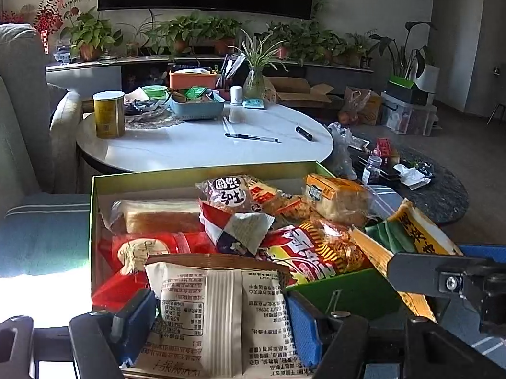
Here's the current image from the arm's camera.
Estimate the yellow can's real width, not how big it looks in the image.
8.1 cm or so.
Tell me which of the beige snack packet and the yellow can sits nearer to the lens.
The beige snack packet is nearer the lens.
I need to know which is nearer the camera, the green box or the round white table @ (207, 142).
The closer one is the green box.
